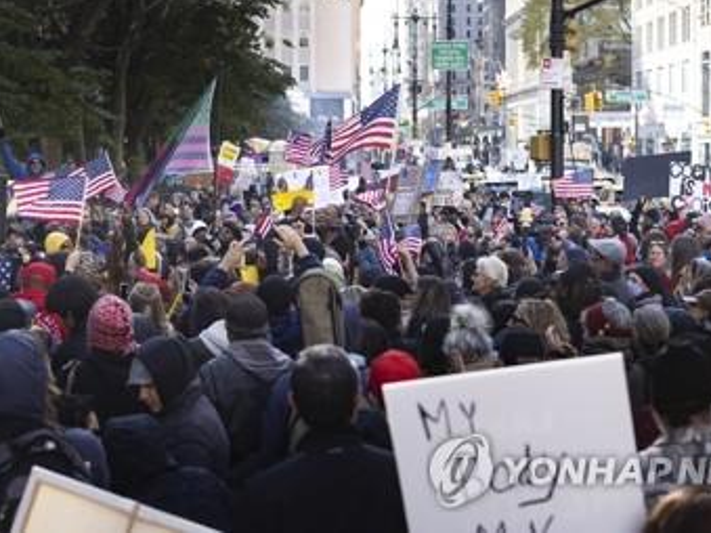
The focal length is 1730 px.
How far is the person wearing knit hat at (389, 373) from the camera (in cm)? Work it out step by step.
Edge pixels: (369, 394), (415, 357)
True size: about 25.8 cm
Apparent size = sqrt((415 - 369)^2 + (394 - 357)^2) = 59 px
Depth = focal length * true size / apparent size = 1730 * 25.8 / 59 = 756.5 cm
